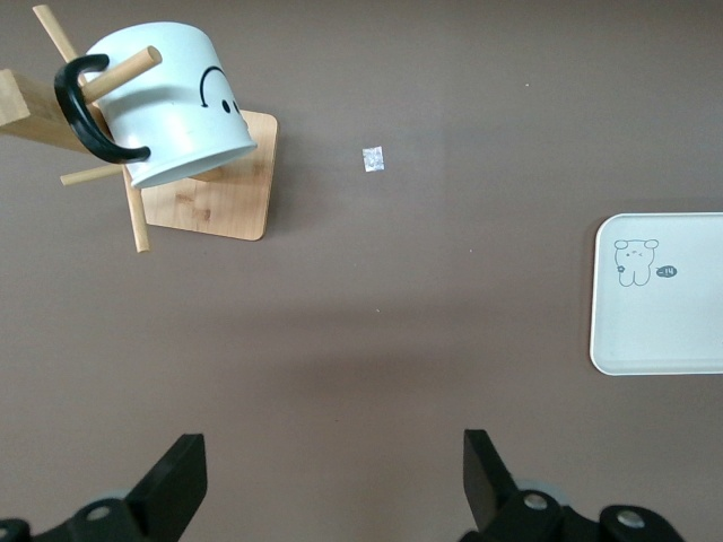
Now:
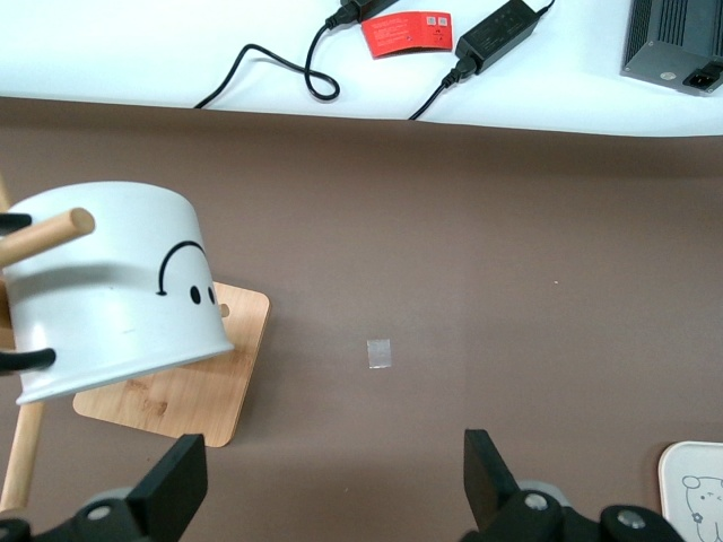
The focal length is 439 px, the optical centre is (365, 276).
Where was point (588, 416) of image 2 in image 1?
[545, 199]
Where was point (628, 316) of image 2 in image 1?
[590, 113]
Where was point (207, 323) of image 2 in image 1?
[237, 126]
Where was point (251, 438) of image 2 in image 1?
[278, 233]
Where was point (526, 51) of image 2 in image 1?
out of view
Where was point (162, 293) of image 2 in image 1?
[204, 105]
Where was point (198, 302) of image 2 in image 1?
[228, 111]
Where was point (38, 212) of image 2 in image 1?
[111, 52]
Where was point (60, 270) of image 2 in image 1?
[137, 93]
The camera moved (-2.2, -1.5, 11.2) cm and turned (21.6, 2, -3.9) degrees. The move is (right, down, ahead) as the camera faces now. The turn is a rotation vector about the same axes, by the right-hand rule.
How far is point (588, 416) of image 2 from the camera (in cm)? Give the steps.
Same point in image 1: (545, 199)
Lens distortion: small
Corrected for the turn = (545, 199) rotated by (-21.6, -2, 3.9) degrees = (528, 378)
Disparity in x = 528 - 588 = -60 px
Pixels from centre = 528 - 365 = 163 px
Depth = (focal length * move right - pixels from centre * move ahead) / disparity = (439 * (-2.2) - 163 * 11.2) / (-60) = (-965.8 - 1825.6) / (-60) = -2791.4 / (-60) = 46.5 cm
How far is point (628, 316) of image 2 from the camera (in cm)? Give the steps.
Same point in image 1: (590, 113)
Lens distortion: small
Corrected for the turn = (590, 113) rotated by (-21.6, -2, 3.9) degrees = (563, 300)
Disparity in x = 563 - 628 = -65 px
Pixels from centre = 563 - 365 = 198 px
Depth = (focal length * move right - pixels from centre * move ahead) / disparity = (439 * (-2.2) - 198 * 11.2) / (-65) = (-965.8 - 2217.6) / (-65) = -3183.4 / (-65) = 49.0 cm
